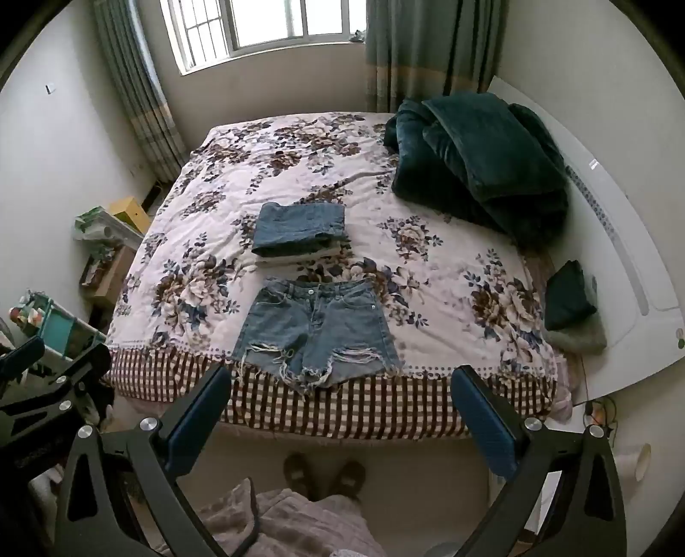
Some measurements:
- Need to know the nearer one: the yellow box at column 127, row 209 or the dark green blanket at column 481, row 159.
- The dark green blanket is nearer the lens.
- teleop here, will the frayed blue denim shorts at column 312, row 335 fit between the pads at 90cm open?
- yes
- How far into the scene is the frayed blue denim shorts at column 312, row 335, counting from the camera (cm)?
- About 73cm.
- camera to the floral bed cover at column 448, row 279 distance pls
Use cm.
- That's 83cm.
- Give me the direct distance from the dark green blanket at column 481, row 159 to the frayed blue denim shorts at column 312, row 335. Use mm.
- Around 837mm.
